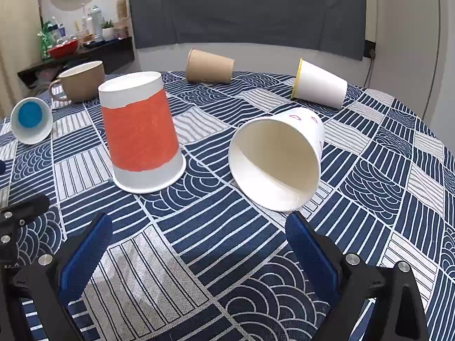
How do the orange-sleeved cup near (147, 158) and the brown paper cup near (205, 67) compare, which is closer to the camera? the orange-sleeved cup
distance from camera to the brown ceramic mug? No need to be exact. ~36 cm
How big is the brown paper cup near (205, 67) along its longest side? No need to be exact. ~9 cm
